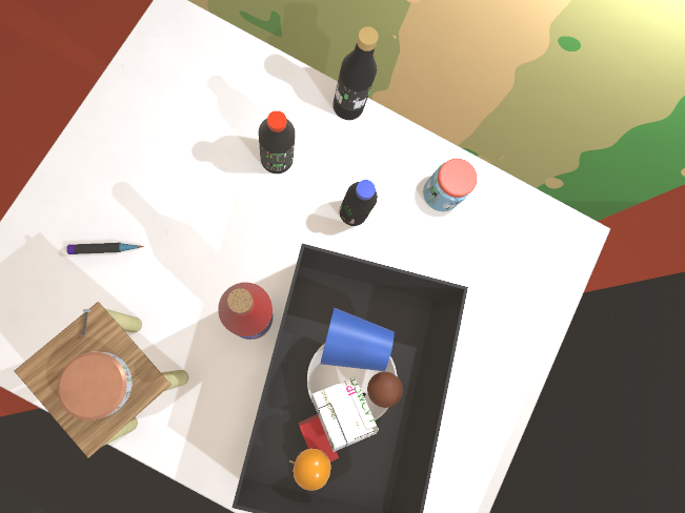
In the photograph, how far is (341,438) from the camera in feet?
2.709

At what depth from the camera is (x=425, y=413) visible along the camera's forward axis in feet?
2.804

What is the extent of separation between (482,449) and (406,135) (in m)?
0.590

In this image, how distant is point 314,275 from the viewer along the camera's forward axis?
97.2 centimetres

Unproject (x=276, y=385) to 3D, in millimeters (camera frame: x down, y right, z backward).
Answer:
(221, -114, -930)

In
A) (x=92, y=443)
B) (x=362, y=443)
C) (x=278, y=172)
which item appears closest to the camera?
(x=92, y=443)

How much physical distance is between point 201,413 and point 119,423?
0.706 ft

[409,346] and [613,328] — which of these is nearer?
[409,346]

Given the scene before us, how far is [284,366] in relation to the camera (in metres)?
0.937

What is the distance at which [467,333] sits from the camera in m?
0.989

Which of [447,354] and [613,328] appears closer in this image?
[447,354]

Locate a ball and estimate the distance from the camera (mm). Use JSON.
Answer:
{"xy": [384, 389], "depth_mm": 850}

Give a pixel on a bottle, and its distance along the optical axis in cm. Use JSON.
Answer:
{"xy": [243, 306], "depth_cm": 65.3}

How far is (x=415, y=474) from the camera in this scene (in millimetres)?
826

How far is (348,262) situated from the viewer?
0.838 metres

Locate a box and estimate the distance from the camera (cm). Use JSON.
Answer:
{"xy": [344, 414], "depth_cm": 84.5}

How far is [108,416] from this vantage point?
0.706 metres

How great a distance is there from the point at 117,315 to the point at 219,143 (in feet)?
1.246

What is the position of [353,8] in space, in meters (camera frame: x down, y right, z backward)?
(-0.415, 0.018, -0.915)

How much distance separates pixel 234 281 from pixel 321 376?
0.227m
